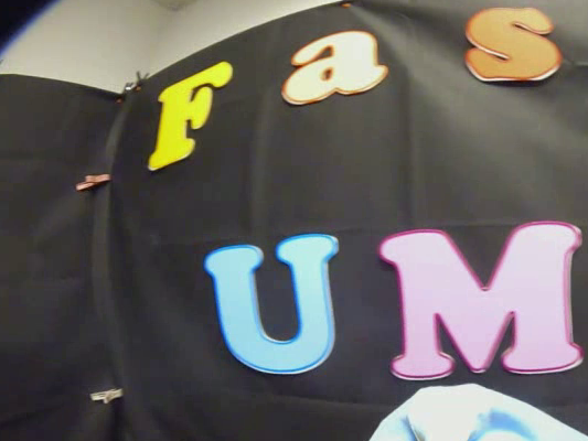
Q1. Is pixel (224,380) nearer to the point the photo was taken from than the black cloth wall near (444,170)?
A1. nope

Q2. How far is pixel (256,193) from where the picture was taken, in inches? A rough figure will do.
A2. 31 inches or so.

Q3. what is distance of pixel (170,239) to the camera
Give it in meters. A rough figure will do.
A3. Roughly 0.91 meters from the viewpoint.

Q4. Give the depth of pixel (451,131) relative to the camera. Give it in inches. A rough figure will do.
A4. The depth is 24 inches.

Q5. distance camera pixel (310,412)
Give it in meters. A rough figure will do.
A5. It's 0.66 meters away.

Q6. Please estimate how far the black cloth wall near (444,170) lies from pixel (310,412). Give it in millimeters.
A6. Around 614 millimeters.

